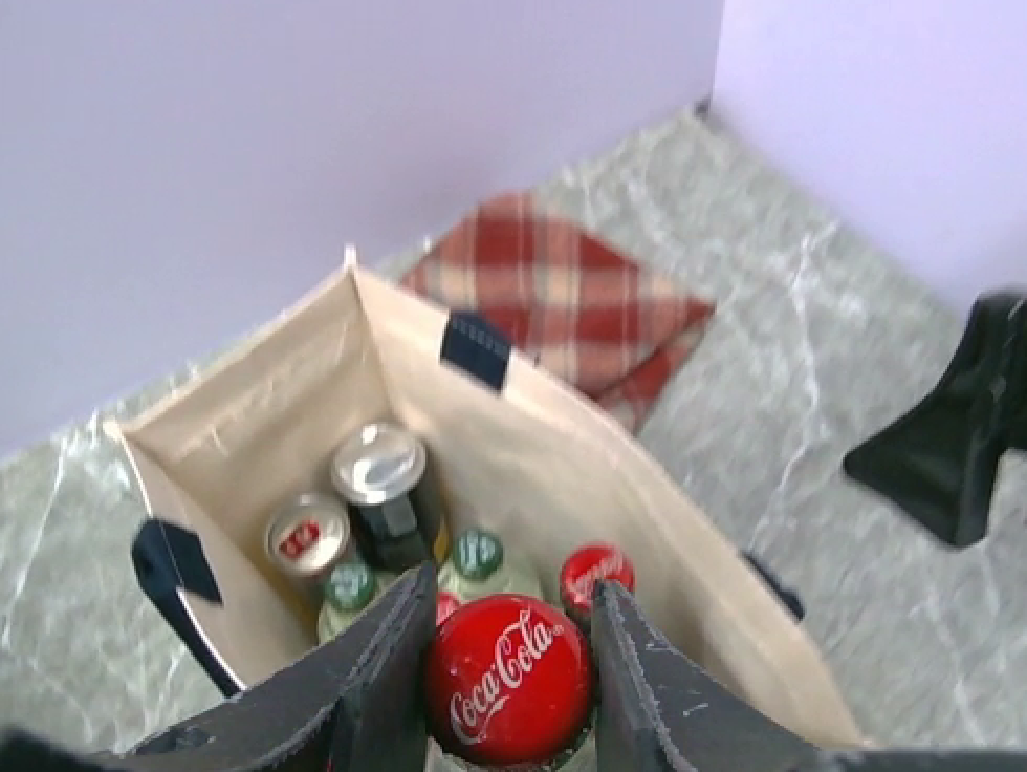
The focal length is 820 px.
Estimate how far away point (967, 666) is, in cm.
56.9
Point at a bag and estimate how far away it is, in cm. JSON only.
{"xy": [533, 460], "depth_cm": 43.5}
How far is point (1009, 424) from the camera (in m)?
0.308
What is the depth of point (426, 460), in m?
0.496
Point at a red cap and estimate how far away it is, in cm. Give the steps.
Pixel: (508, 678)
Endpoints: (426, 679), (592, 679)
Span in the image = 592 - 426 = 166 px
Physical span ≈ 1.9 cm
Depth = focal length × physical span / span in the image = 820 × 1.9 / 166 = 9.4 cm
